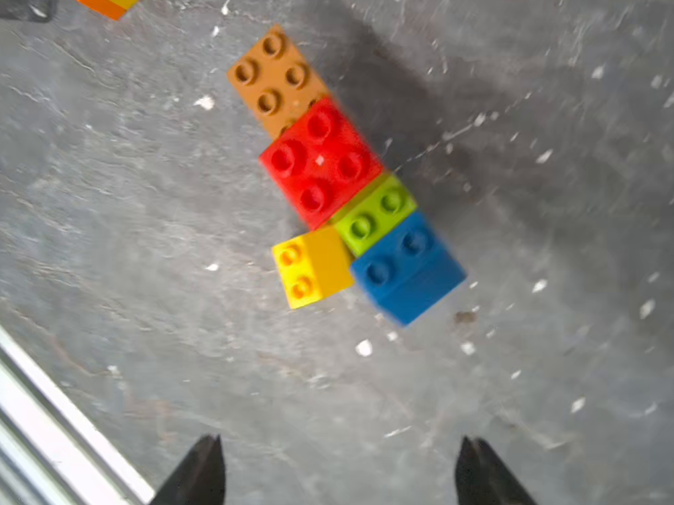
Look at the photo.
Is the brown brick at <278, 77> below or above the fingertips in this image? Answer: Above.
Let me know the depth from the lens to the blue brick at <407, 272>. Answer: 162 mm.
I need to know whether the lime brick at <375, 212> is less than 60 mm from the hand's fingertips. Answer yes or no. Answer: No.
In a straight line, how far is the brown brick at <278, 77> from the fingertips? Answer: 144 mm.
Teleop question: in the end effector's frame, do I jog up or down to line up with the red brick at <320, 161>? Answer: Up.
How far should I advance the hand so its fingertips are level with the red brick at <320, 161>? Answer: 84 mm.
